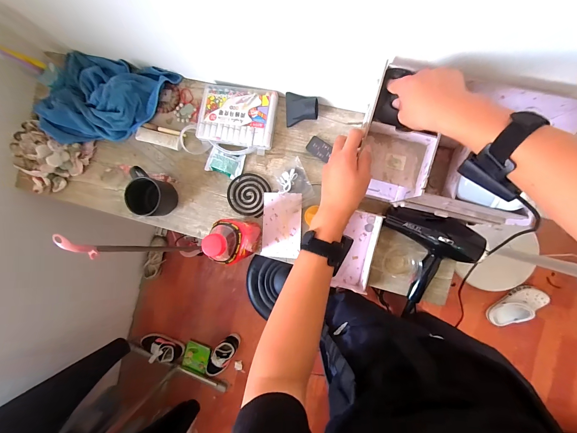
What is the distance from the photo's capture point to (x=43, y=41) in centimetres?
68.7

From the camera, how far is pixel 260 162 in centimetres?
66.4

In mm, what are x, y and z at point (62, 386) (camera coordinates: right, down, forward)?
(-779, 588, 905)

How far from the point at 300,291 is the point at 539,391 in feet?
4.96

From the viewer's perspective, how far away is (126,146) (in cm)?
71.4

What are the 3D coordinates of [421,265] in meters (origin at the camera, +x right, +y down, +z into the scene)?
(0.290, 0.108, 0.571)

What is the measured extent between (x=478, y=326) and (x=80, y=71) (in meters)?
1.80

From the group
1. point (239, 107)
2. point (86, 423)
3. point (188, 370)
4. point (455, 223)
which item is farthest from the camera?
point (188, 370)

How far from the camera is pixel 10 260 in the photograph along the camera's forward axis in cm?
75.8

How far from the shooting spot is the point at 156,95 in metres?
0.67

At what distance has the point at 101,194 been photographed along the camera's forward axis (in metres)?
0.71

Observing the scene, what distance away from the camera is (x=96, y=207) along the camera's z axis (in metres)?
0.74

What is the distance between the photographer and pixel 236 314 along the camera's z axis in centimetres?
147.3

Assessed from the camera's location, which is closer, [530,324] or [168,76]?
[168,76]

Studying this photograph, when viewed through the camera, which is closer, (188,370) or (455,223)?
(455,223)

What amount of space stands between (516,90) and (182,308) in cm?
154.7

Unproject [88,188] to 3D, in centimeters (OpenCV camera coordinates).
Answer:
(-52.5, -7.3, 68.8)

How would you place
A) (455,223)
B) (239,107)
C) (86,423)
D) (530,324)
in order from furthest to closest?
(530,324)
(86,423)
(239,107)
(455,223)

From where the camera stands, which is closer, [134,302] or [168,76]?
[168,76]

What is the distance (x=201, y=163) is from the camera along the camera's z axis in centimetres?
67.6

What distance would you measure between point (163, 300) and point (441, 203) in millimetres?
1435

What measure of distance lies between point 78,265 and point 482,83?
57.39 inches
